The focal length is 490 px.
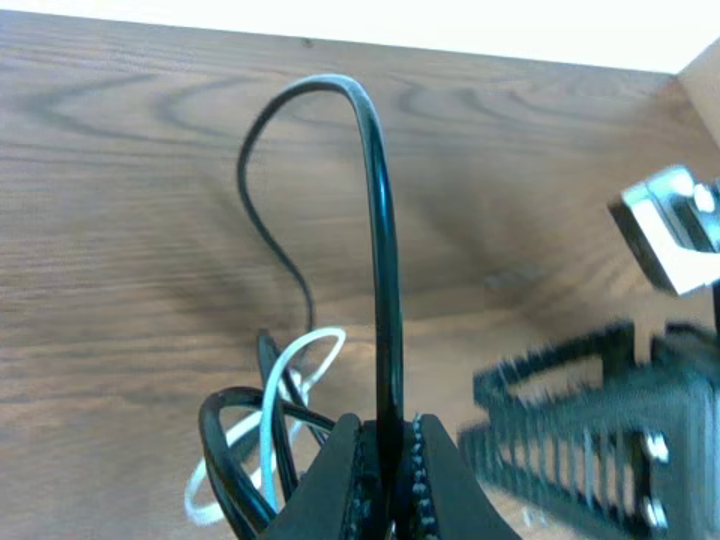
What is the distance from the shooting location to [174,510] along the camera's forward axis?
30.8 centimetres

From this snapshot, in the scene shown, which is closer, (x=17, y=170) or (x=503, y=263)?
(x=17, y=170)

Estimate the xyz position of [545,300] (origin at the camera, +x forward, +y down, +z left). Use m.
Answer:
(0.476, 0.031, -0.186)

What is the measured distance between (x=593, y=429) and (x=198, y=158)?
14.67 inches

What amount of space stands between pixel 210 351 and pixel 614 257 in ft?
1.45

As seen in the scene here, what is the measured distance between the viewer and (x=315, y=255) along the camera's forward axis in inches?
16.36

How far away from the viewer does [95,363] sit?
0.33 meters

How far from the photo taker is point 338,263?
1.377ft

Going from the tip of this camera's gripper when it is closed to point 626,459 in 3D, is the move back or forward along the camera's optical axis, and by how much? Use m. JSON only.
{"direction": "forward", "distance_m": 0.049}

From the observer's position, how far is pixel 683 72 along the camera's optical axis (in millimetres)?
773

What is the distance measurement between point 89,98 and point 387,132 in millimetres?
267

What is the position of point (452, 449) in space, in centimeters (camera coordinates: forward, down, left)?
(7.6, 2.8, -1.5)

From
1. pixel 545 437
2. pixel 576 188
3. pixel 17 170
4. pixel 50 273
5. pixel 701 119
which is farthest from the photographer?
pixel 701 119

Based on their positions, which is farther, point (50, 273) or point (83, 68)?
point (83, 68)

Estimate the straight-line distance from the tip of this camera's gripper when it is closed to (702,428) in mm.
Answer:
93

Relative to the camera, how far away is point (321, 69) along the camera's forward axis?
0.51 m

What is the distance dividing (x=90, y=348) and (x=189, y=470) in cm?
10.3

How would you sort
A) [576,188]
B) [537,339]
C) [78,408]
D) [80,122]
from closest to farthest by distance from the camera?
[78,408] < [80,122] < [537,339] < [576,188]

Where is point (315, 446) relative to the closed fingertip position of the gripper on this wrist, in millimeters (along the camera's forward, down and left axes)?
(255, 92, 36)

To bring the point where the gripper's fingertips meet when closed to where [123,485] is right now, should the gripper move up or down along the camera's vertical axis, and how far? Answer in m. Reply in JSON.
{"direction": "down", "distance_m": 0.098}

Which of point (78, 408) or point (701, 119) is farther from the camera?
point (701, 119)

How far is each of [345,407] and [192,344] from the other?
4.73 inches

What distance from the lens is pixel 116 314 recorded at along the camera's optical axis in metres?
0.35

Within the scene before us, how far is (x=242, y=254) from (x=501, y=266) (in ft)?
0.81

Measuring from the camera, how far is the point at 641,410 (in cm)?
13.6

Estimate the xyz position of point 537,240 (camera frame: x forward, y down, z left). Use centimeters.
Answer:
(50.8, -3.1, -19.0)

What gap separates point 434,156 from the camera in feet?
1.68
